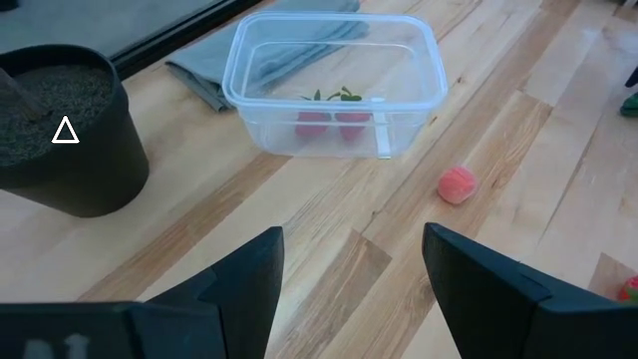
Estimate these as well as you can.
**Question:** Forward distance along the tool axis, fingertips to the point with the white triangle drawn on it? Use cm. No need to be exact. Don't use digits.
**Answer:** thirteen centimetres

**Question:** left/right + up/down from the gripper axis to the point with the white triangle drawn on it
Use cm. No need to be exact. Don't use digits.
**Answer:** left nineteen centimetres; up one centimetre

